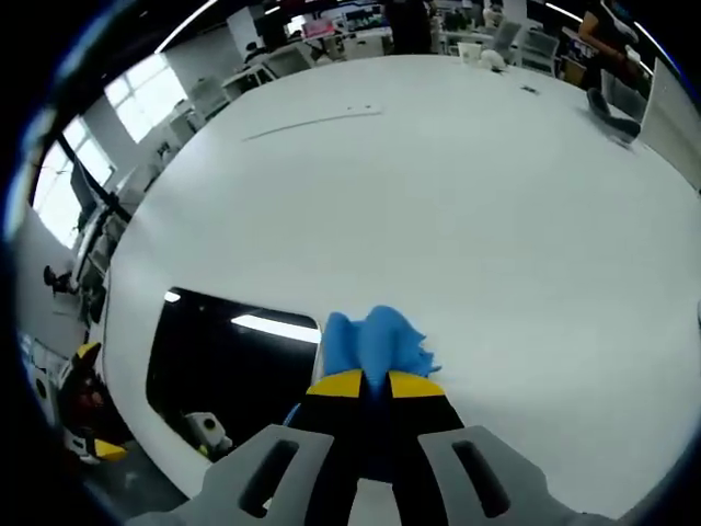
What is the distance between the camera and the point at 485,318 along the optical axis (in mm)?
148

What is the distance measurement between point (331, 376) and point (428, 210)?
16.2cm

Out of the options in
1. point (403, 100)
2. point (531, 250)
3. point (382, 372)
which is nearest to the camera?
point (382, 372)

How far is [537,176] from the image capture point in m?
0.20

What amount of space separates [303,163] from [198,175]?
287mm

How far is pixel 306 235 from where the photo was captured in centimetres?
21.5

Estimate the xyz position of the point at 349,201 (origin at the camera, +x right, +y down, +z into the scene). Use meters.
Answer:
(-0.015, -0.067, 0.225)

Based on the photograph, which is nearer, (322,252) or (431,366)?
(431,366)

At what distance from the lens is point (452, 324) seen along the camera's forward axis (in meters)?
0.15

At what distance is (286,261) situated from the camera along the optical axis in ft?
0.67

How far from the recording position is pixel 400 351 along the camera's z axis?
11.4cm

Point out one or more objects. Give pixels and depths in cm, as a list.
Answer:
- crumpled blue cleaning cloth [376, 339]: 11.3 cm

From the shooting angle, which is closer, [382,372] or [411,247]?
[382,372]

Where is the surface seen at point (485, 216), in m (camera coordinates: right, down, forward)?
(0.110, -0.047, 0.188)

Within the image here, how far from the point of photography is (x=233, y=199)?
0.28m

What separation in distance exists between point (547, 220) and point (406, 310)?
6.63 inches

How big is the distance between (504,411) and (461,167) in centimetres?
23.7

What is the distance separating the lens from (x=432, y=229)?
191 mm
